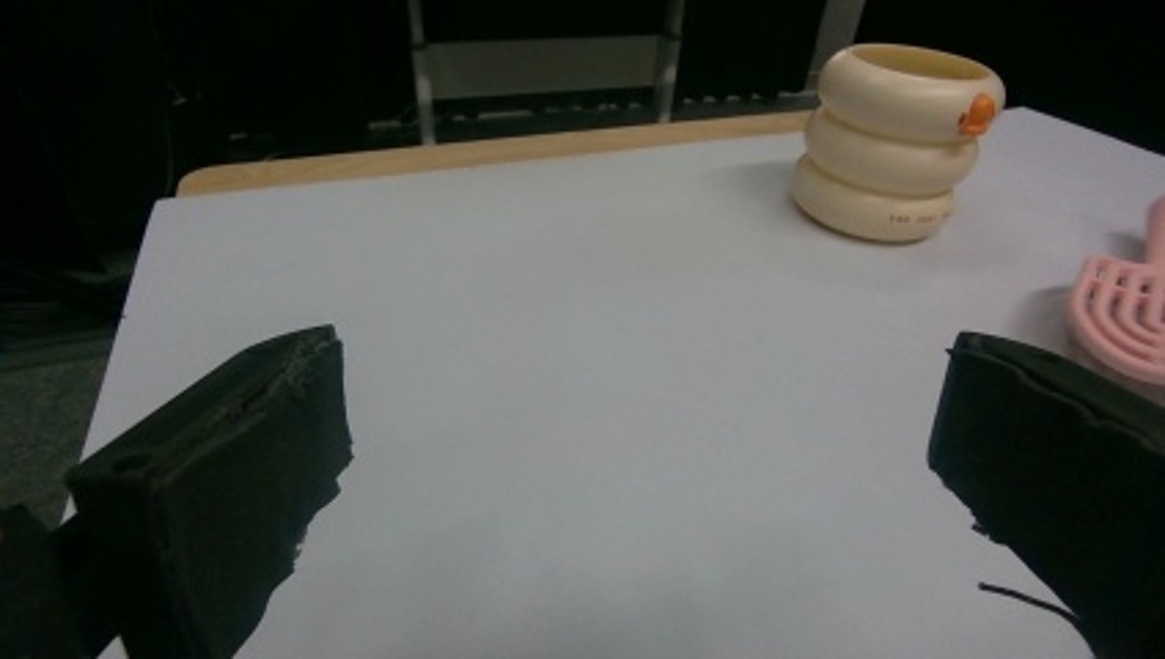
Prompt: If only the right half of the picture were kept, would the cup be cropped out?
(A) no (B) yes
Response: A

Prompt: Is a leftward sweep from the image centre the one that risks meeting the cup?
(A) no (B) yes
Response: A

